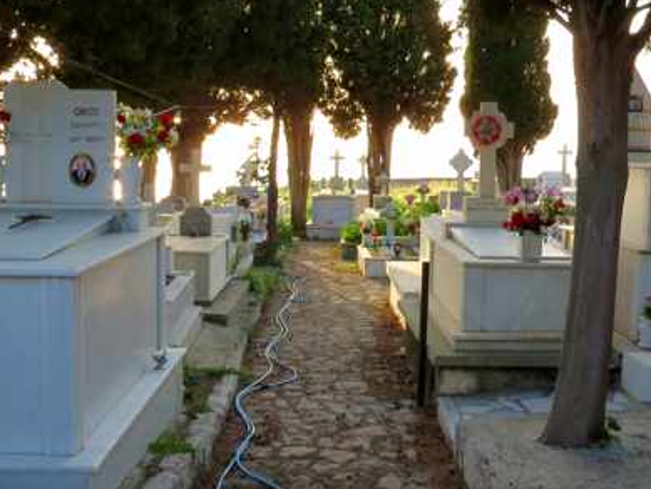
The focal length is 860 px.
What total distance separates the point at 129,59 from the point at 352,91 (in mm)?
17870

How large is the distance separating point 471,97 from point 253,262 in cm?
1009

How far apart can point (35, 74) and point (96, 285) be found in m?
6.08

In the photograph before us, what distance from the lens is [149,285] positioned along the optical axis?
20.8 ft

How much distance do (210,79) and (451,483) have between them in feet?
37.6

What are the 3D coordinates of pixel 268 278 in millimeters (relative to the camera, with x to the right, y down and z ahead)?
(-931, 562, 14161)

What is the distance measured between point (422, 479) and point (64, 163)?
3439mm

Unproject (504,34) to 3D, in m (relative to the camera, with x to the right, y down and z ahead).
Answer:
(1.19, -1.40, 5.67)

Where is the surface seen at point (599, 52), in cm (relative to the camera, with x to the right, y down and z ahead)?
(160, -111, 493)

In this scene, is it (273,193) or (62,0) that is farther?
(273,193)

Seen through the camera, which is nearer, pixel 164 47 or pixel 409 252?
pixel 164 47

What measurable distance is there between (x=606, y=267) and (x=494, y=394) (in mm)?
2164

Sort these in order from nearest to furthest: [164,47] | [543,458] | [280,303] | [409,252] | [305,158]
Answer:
[543,458] < [164,47] < [280,303] < [409,252] < [305,158]

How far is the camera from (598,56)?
4928 millimetres

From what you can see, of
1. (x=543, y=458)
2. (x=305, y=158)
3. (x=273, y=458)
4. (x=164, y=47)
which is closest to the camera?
(x=543, y=458)

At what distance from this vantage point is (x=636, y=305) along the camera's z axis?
7.15 meters

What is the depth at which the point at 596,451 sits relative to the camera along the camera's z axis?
5086mm

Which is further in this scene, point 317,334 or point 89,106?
point 317,334

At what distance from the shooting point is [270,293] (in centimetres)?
1362

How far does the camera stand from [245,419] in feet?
22.8

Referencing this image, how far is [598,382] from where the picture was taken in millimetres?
5169

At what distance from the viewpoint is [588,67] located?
4.97 metres

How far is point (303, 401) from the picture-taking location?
7.69m
